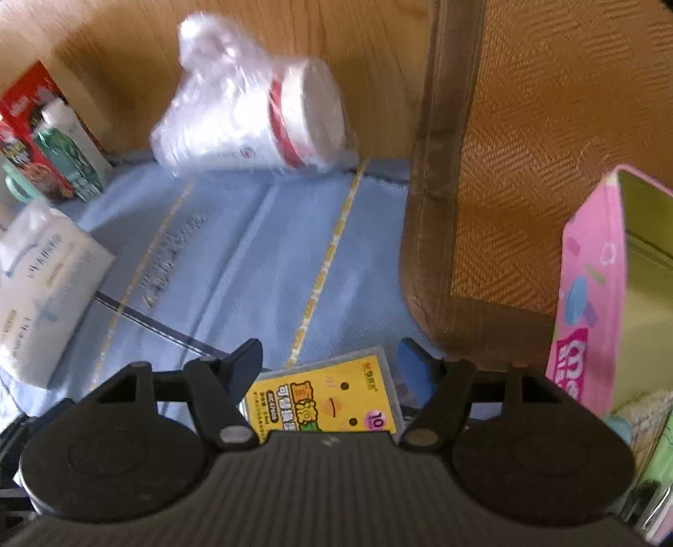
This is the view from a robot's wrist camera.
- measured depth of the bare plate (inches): Not in frame
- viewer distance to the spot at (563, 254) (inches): 6
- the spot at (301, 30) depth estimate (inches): 8
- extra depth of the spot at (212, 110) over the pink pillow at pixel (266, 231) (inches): No pink pillow visible
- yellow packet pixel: (324, 400)
